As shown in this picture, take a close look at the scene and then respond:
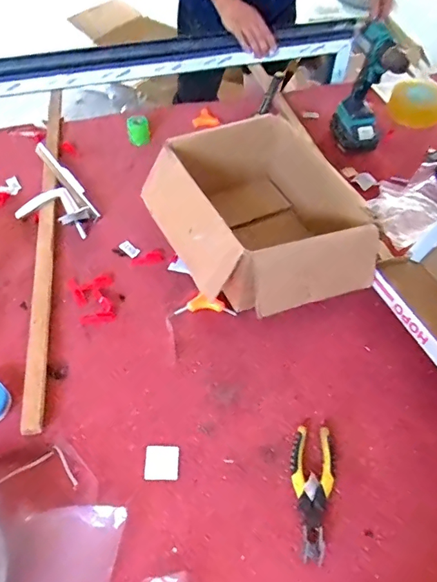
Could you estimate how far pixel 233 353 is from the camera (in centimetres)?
71.0

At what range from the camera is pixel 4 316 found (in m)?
0.744

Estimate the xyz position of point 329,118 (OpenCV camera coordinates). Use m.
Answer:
(0.265, -0.411, 1.058)

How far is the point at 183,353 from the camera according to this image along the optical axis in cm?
71.4

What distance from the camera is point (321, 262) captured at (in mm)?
702

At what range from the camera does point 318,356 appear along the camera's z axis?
2.362ft

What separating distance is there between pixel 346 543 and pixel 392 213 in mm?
559

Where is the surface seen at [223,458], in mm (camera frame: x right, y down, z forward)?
(8, 234, 621)

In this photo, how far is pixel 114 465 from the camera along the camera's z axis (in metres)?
0.608

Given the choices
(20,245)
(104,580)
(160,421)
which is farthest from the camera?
(20,245)

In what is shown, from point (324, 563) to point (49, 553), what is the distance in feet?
1.109

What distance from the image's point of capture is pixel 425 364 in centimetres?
71.6

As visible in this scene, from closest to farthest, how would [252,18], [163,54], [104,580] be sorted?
[104,580], [252,18], [163,54]

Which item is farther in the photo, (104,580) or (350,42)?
(350,42)

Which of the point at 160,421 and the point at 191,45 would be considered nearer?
the point at 160,421

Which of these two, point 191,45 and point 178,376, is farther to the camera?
point 191,45

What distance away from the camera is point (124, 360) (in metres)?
0.706

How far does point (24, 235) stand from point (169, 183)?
306 mm

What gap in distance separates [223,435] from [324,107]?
831 mm

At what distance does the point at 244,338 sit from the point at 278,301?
0.088 metres

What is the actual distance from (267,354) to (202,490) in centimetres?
22.5

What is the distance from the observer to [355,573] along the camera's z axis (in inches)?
21.57

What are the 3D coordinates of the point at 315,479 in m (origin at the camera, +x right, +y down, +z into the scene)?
(0.131, 0.255, 0.598)
